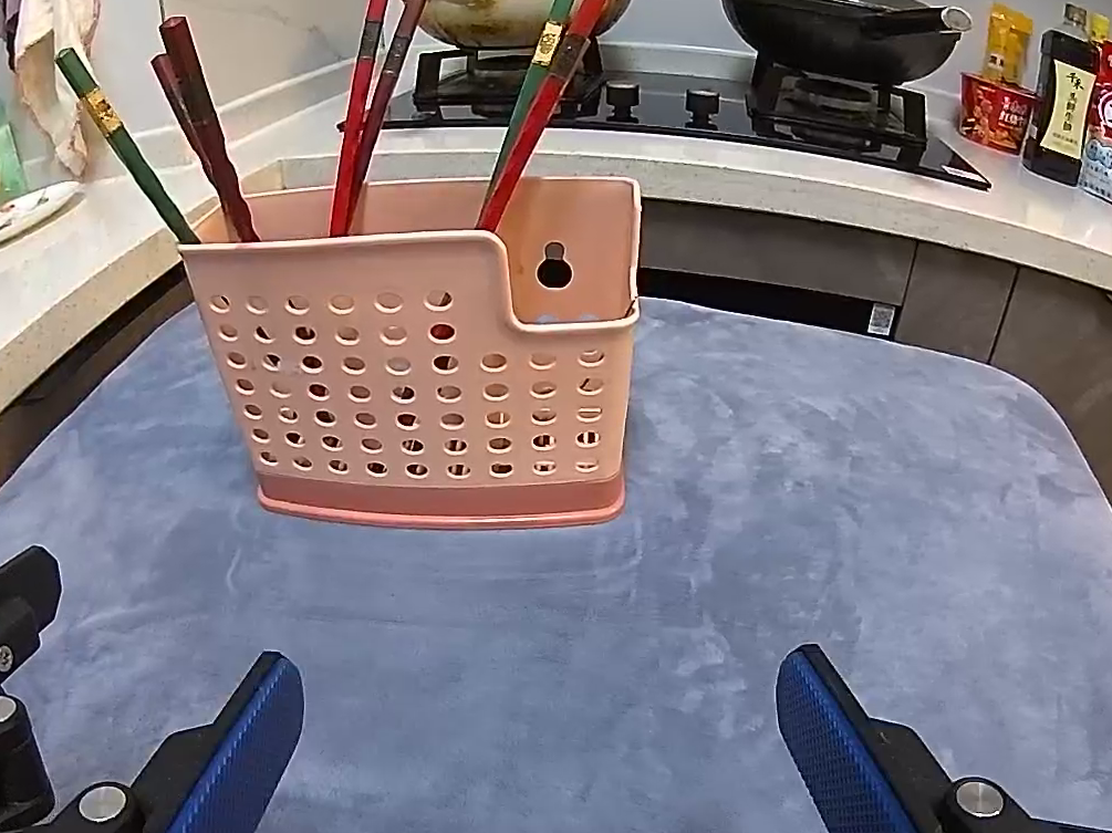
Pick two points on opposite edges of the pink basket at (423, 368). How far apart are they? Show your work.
True size ≈ 15.9 cm
Edge pixels: (410, 181), (410, 526)
Size in pixels = 526 - 181 = 345 px
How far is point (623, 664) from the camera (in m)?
0.27
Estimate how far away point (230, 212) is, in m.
0.26
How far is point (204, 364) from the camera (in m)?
0.44
